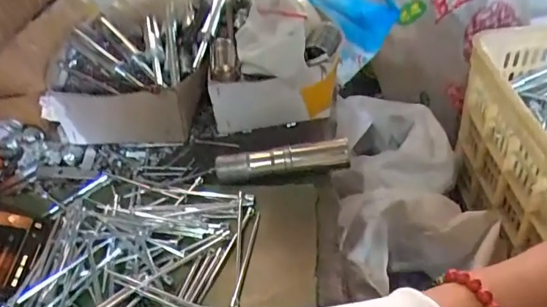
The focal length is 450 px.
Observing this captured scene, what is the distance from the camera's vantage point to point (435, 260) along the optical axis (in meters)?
0.740

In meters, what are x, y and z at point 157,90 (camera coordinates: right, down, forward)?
(-0.106, -0.058, 0.417)

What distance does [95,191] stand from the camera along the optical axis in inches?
16.13

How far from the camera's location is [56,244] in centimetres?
36.5

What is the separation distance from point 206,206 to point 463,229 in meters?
0.466

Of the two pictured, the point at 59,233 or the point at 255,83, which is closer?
the point at 59,233

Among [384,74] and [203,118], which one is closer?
[203,118]

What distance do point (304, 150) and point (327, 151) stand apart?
20 millimetres

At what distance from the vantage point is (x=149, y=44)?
1.564ft

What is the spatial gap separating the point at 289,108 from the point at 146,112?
0.139m

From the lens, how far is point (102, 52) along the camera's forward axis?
0.467 meters

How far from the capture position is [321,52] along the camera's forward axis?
451 millimetres

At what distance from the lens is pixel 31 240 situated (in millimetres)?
368

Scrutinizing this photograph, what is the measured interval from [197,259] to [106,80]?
21.5 cm

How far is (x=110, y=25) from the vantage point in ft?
1.636

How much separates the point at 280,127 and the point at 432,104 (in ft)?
2.035

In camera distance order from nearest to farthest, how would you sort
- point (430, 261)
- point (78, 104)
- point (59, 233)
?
point (59, 233) < point (78, 104) < point (430, 261)

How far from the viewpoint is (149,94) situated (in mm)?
418

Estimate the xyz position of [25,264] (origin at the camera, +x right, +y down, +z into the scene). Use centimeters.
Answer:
(-19.4, 8.7, 35.6)

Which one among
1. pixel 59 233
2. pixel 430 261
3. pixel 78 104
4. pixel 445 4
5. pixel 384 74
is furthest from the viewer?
pixel 384 74

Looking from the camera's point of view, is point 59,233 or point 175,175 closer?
point 59,233

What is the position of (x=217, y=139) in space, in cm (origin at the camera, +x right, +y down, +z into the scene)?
(-5.7, -1.4, 46.5)

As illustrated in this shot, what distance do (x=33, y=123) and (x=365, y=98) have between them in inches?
28.40
